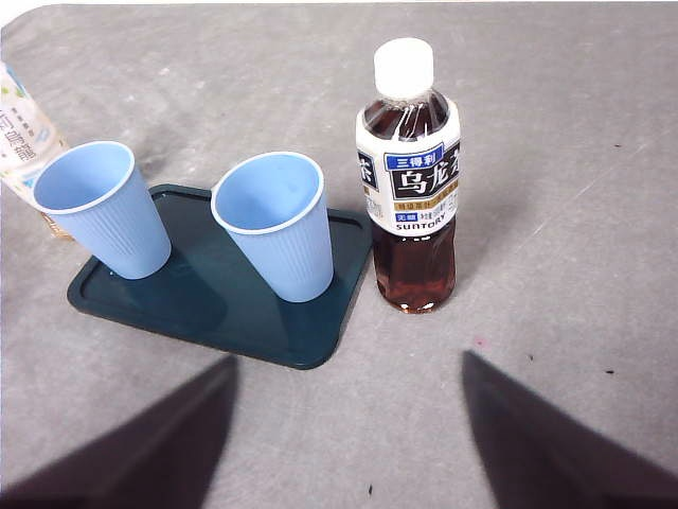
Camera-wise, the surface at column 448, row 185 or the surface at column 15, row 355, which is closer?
the surface at column 448, row 185

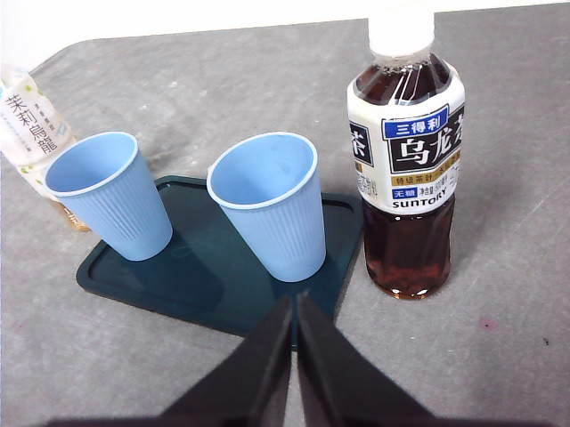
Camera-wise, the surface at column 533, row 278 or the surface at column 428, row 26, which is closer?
the surface at column 428, row 26

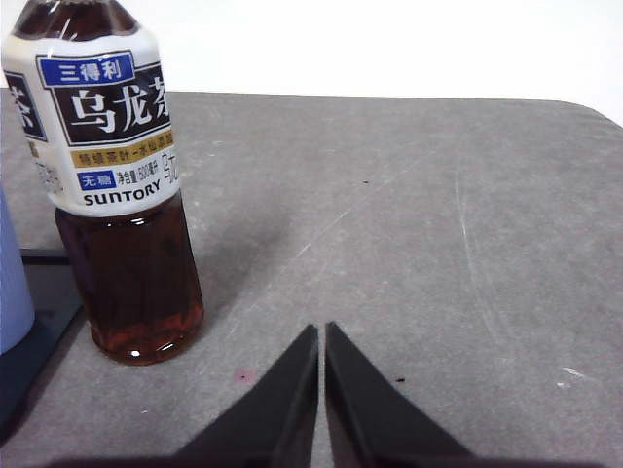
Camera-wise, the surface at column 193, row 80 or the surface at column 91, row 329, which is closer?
the surface at column 91, row 329

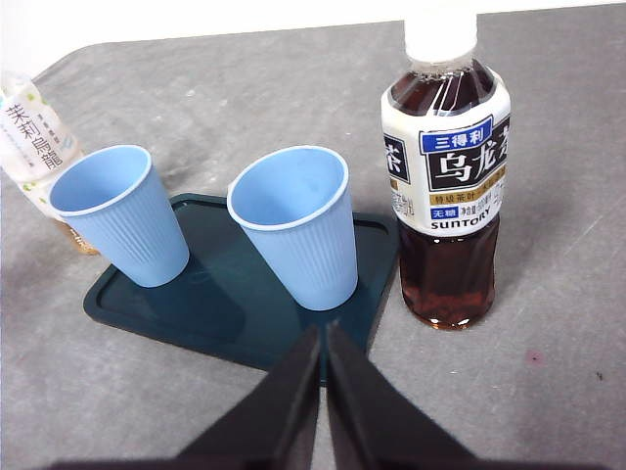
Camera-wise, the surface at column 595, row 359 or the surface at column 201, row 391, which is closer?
the surface at column 595, row 359

